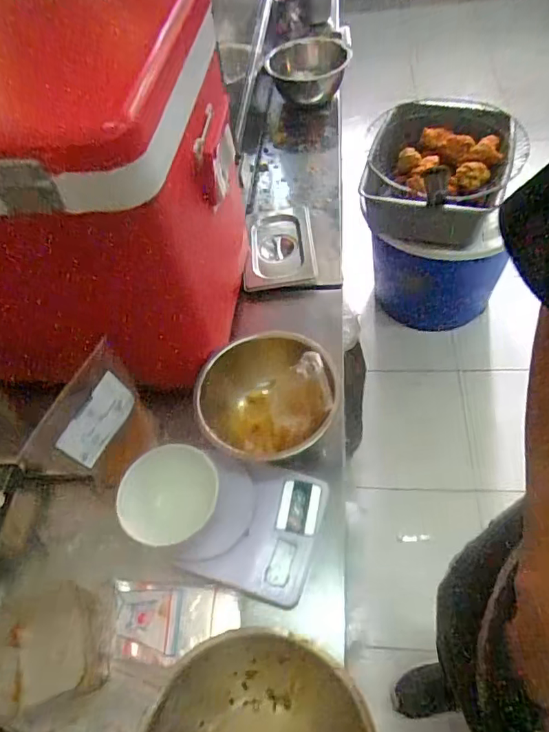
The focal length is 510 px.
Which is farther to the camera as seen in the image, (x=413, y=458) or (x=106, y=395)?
(x=413, y=458)

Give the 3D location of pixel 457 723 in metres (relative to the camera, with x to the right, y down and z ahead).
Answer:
(0.397, 0.776, 1.101)

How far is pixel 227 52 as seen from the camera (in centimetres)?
102.2

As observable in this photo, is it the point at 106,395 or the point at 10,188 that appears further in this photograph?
the point at 106,395

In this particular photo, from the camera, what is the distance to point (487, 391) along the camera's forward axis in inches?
59.82

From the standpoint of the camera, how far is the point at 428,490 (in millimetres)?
1387

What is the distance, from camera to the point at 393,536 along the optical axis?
1.313m

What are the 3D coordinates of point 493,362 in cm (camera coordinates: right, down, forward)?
(67.0, -1.2, 155.1)

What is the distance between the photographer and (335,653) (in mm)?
1162

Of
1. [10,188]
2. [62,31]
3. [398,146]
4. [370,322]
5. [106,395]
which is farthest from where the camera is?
[370,322]

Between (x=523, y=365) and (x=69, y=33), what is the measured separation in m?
1.411

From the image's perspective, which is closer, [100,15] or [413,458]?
[100,15]

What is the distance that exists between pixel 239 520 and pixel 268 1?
1.095 meters

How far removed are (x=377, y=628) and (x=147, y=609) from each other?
869mm

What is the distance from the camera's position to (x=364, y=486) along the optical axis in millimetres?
1409

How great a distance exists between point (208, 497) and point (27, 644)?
241mm

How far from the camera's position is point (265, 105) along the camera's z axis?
1009mm

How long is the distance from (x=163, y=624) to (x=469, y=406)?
1217 millimetres

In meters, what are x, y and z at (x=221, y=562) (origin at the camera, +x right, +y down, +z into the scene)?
(-0.057, 0.209, 0.540)

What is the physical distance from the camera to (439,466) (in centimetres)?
143.2

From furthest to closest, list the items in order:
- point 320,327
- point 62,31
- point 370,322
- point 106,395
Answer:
point 370,322 → point 320,327 → point 62,31 → point 106,395

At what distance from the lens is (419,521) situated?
4.381 feet

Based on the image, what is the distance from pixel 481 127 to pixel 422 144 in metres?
0.165
